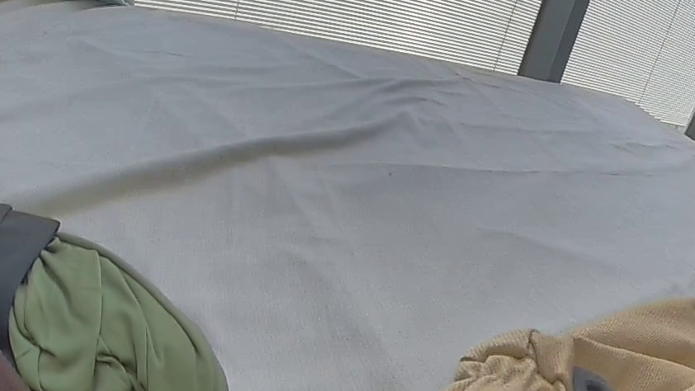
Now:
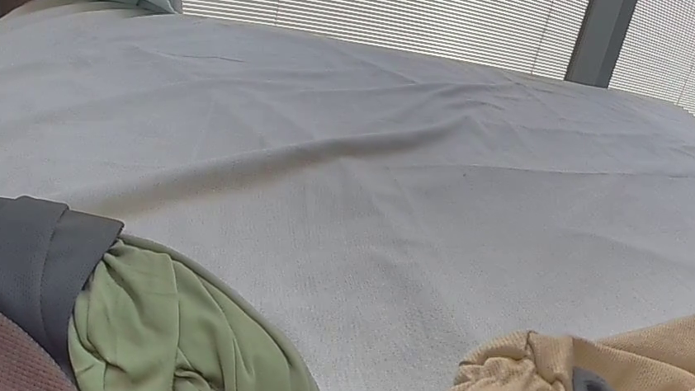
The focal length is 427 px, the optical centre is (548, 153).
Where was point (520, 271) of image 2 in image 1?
[430, 269]
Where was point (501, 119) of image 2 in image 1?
[440, 116]
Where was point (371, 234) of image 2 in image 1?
[290, 232]
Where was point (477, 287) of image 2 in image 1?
[385, 284]
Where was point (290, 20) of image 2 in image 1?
[251, 8]
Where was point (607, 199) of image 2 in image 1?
[534, 197]
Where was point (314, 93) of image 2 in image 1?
[254, 90]
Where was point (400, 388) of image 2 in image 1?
[299, 377]
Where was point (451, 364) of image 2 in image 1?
[349, 356]
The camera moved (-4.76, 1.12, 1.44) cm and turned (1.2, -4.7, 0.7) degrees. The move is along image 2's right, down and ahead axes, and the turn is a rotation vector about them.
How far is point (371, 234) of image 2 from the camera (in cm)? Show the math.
In image 1: (290, 232)
Lens distortion: too large to triangulate
Estimated depth ≈ 32.4 cm
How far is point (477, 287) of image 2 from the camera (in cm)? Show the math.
In image 1: (385, 284)
Lens distortion: too large to triangulate
Estimated depth ≈ 31.0 cm
